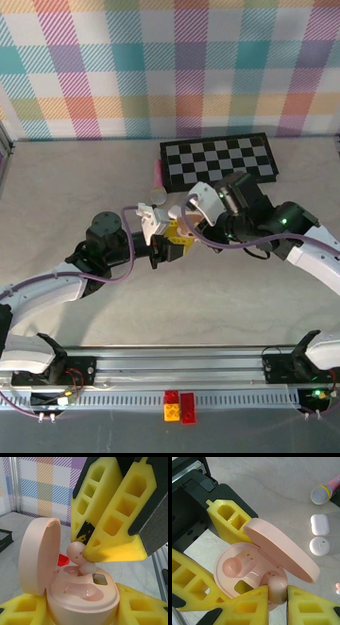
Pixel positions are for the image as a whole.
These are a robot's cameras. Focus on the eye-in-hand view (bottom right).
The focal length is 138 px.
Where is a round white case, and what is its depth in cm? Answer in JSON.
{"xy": [319, 546], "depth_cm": 33.4}
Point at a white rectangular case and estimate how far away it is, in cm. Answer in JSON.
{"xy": [319, 524], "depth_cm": 35.1}
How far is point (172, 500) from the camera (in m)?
0.09
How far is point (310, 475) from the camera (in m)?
0.42
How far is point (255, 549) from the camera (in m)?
0.10
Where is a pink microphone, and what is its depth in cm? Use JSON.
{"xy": [333, 483], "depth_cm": 37.0}
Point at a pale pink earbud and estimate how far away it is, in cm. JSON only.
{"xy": [277, 587], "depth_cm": 8.5}
